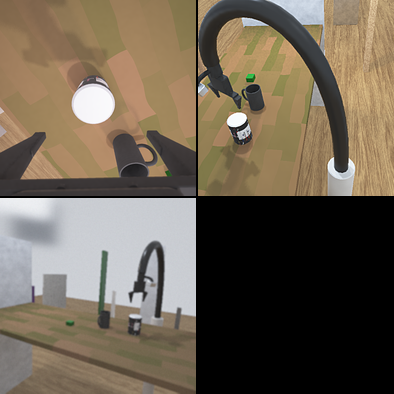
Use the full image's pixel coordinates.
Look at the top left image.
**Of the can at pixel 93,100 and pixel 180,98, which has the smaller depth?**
The can at pixel 93,100 is in front.

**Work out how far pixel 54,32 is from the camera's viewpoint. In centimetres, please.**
I'd estimate 25.7 cm.

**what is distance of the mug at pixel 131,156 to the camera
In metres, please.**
0.266 m, roughly.

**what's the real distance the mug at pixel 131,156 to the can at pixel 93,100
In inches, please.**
I get 6.7 in.

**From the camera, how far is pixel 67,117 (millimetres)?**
Maybe 325 mm.

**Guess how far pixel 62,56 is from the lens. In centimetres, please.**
The depth is 27.3 cm.

